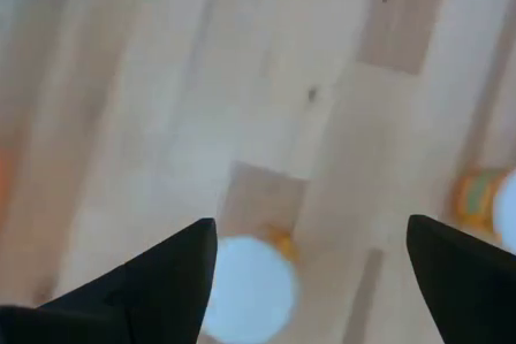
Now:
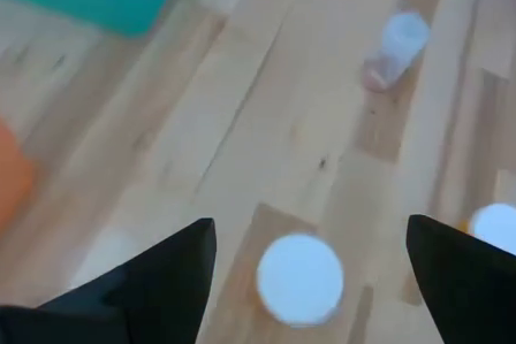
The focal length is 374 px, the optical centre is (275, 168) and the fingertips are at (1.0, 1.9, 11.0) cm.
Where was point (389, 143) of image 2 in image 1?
[412, 43]
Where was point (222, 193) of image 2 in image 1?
[192, 153]
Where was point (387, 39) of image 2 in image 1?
out of view
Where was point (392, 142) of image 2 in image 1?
[416, 40]
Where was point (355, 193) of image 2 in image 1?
[359, 130]
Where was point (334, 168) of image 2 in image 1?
[329, 98]
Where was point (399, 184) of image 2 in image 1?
[426, 100]
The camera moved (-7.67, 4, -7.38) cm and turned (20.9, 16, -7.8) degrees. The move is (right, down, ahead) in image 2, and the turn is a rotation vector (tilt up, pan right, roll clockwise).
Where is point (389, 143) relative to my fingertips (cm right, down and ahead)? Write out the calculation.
Same point in image 1: (412, 43)
Lens distortion: small
Corrected for the turn = (412, 43) rotated by (-20.9, -16, 7.8) degrees = (303, 198)
Shift in x = 303 - 389 = -86 px
Pixels from centre = 303 - 275 = 28 px
Depth = (focal length * move right - pixels from centre * move ahead) / shift = (374 * (-7.67) - 28 * (-7.38)) / (-86) = (-2868.58 - (-206.64)) / (-86) = -2661.94 / (-86) = 31.0 cm
Right of the camera = (x - centre x) * depth / focal length = (389 - 275) * 31.0 / 374 = 9.4 cm
Down from the camera = (y - centre y) * depth / focal length = (143 - 168) * 31.0 / 374 = -2.1 cm
From the fingertips = (right, down, depth) - fingertips = (9.4, -2.1, 31.0) - (1.0, 1.9, 11.0) = (8.4, -4.0, 20.0) cm
Between the fingers? no
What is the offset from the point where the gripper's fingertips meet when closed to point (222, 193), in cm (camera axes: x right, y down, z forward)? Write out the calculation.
Same point in image 1: (192, 153)
Lens distortion: small
Corrected for the turn = (192, 153) rotated by (-20.9, -16, 7.8) degrees = (56, 279)
Shift in x = 56 - 222 = -166 px
Pixels from centre = 56 - 275 = -219 px
Depth = (focal length * move right - pixels from centre * move ahead) / shift = (374 * (-7.67) - (-219) * (-7.38)) / (-166) = (-2868.58 - 1616.22) / (-166) = -4484.8 / (-166) = 27.0 cm
Right of the camera = (x - centre x) * depth / focal length = (222 - 275) * 27.0 / 374 = -3.8 cm
Down from the camera = (y - centre y) * depth / focal length = (193 - 168) * 27.0 / 374 = 1.8 cm
From the fingertips = (right, down, depth) - fingertips = (-3.8, 1.8, 27.0) - (1.0, 1.9, 11.0) = (-4.8, -0.1, 16.0) cm
Between the fingers? no
